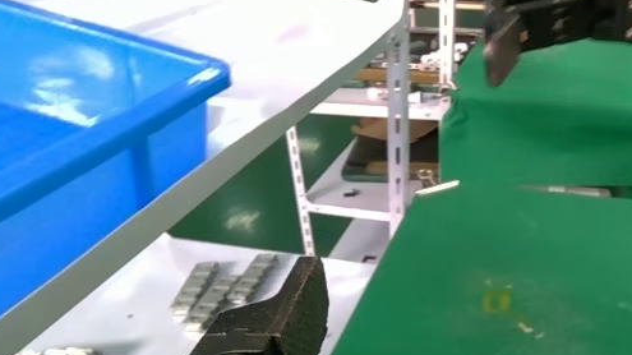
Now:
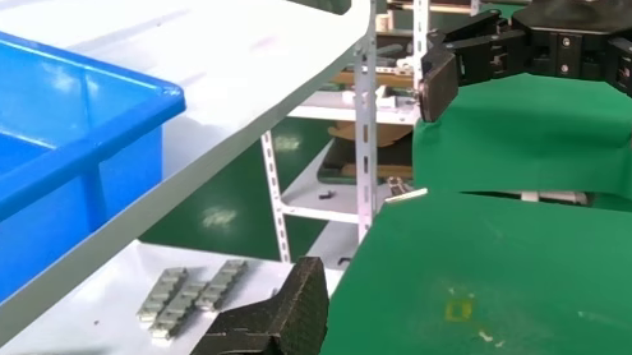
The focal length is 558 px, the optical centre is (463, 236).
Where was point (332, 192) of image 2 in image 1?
[357, 189]
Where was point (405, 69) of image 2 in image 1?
[429, 65]
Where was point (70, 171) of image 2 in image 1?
[121, 142]
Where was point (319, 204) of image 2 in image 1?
[344, 202]
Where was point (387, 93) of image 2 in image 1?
[412, 89]
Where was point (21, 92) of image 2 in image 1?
[64, 72]
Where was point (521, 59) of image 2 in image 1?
[584, 24]
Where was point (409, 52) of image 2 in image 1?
[433, 48]
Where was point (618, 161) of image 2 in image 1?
out of view
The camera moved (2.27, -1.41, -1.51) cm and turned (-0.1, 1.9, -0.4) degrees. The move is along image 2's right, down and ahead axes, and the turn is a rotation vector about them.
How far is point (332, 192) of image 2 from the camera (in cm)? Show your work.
Same point in image 1: (357, 189)
Lens distortion: small
With the camera's turn undone = (357, 189) rotated by (0.1, -1.9, 0.4) degrees = (338, 187)
Shift in x = 338 - 332 = 6 px, too small to triangulate
Estimated depth ≈ 180.6 cm
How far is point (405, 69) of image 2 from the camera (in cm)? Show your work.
Same point in image 1: (429, 65)
Lens distortion: small
With the camera's turn undone = (429, 65) rotated by (0.1, -1.9, 0.4) degrees = (412, 63)
Shift in x = 412 - 405 = 7 px, too small to triangulate
Estimated depth ≈ 159.0 cm
